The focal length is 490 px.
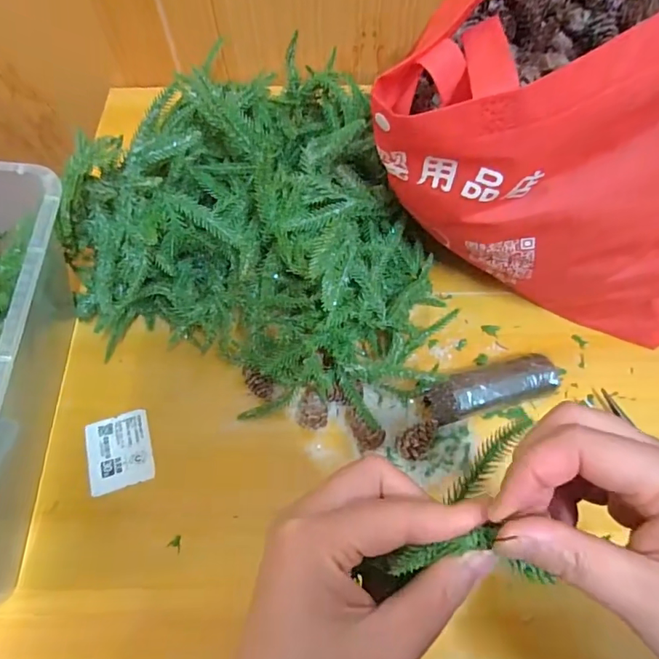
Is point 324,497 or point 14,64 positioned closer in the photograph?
point 324,497

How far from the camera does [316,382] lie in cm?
38.2

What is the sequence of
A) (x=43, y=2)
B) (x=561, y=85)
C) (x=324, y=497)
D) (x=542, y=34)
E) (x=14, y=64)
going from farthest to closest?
(x=14, y=64) > (x=43, y=2) > (x=542, y=34) > (x=561, y=85) > (x=324, y=497)

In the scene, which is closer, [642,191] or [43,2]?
[642,191]

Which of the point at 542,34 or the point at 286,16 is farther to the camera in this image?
the point at 286,16

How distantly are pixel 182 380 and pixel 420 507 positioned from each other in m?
0.320

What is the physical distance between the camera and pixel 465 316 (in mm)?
438

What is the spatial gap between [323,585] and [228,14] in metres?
0.576

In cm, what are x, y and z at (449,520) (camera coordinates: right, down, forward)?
(4.5, 7.1, 18.1)

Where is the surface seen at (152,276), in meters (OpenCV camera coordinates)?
(-0.142, -0.043, 0.390)

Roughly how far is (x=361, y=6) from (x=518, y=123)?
14.29 inches

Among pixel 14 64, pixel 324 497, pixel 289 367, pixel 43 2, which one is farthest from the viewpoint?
pixel 14 64

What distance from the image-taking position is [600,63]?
0.860 ft

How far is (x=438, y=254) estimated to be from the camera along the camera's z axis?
469mm

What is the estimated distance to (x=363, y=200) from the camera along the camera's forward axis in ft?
1.224

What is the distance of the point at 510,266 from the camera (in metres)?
0.384

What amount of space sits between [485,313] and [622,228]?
12.9 centimetres

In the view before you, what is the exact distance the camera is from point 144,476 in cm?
37.9

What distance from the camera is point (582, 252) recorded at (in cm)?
35.8

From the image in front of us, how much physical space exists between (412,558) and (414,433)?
0.625 feet

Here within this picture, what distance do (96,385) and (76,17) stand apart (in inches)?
16.35

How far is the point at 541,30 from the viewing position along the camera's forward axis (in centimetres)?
42.5

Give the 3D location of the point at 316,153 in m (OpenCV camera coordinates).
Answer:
(-0.011, -0.141, 0.388)
